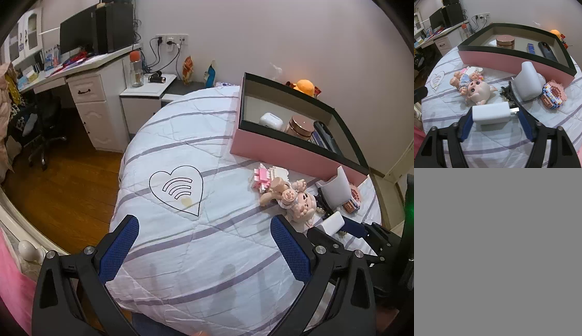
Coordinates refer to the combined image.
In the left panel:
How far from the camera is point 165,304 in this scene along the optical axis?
108mm

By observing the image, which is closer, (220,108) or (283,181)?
(283,181)

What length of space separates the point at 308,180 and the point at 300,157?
46mm

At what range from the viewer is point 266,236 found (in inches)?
6.24

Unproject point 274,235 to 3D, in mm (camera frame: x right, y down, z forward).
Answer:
(51, 47, 99)

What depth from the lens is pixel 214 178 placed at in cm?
19.9

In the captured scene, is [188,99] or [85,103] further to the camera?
[85,103]

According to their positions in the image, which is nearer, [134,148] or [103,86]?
[134,148]

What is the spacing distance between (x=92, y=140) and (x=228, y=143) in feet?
4.002

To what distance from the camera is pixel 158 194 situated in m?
0.176

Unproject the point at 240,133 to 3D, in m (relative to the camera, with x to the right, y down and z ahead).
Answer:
(0.049, -0.048, 0.203)

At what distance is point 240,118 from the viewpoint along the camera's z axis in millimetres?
199

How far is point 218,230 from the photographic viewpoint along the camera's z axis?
15.9cm

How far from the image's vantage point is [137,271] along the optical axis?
0.414ft

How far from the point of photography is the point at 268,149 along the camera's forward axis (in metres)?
0.210

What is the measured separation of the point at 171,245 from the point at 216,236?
0.155ft

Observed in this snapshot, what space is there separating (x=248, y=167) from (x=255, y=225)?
85mm
